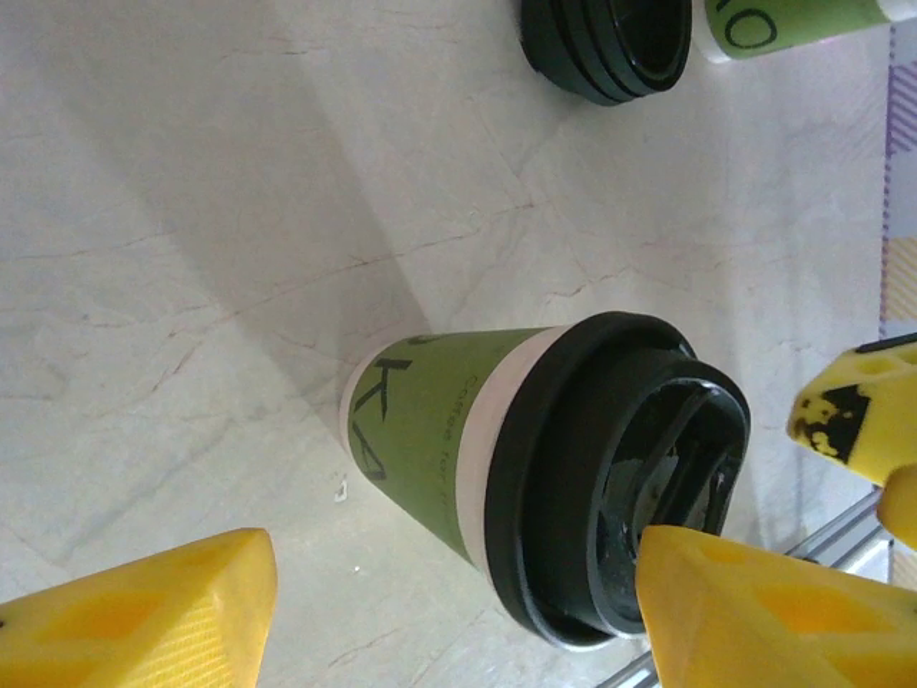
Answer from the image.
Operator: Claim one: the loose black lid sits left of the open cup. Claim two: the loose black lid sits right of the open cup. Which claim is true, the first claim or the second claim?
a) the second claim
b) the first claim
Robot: b
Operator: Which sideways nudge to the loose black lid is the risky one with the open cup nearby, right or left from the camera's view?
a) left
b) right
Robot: b
